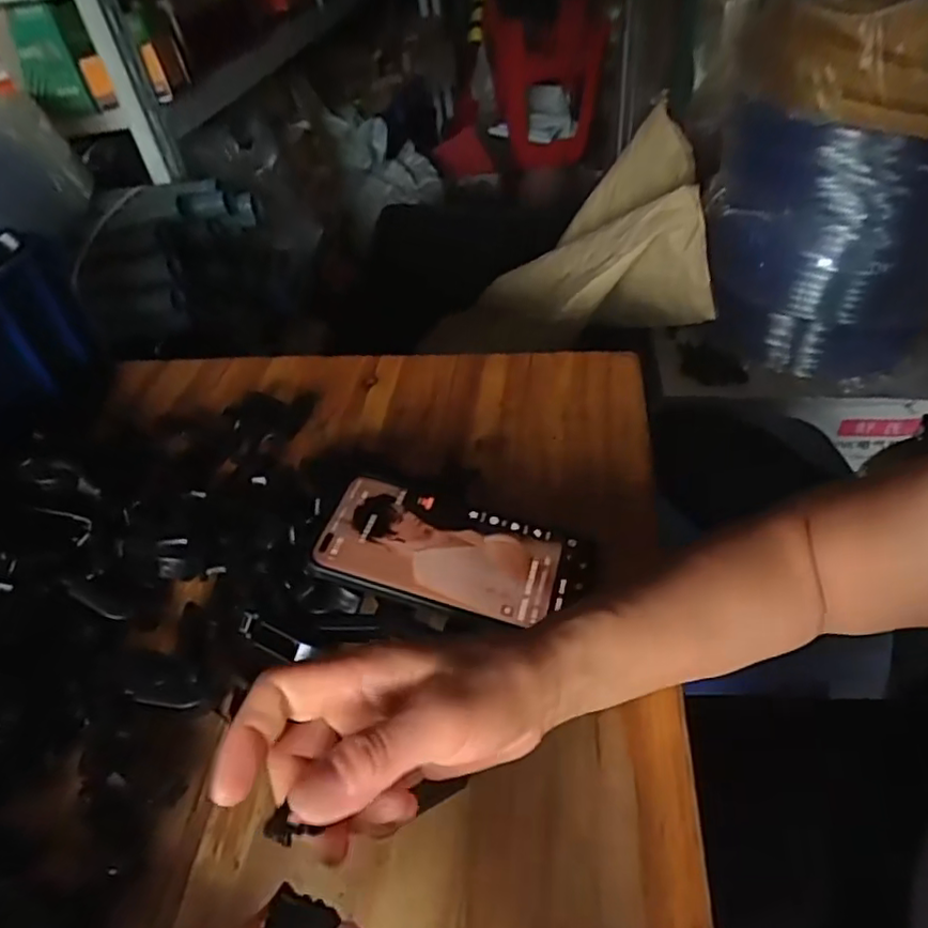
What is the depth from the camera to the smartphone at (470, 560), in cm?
39.3
